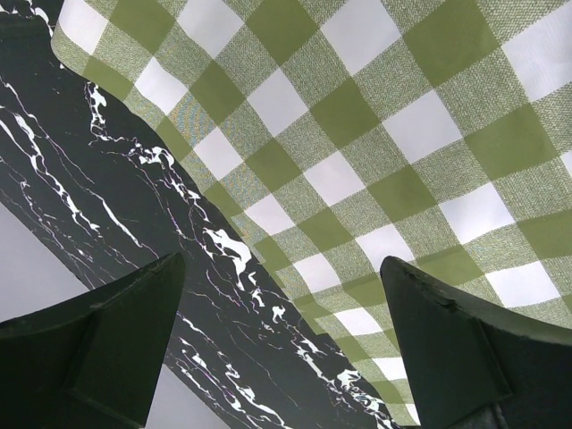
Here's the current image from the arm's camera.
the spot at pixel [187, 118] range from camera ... 20 centimeters
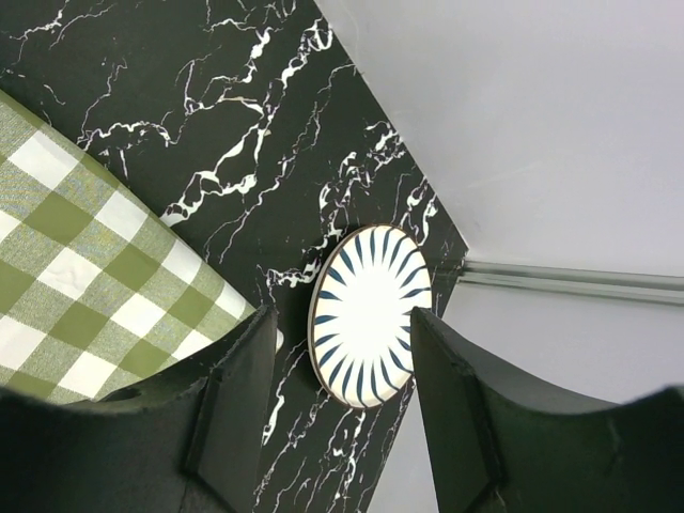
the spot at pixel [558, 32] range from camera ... 32 centimeters
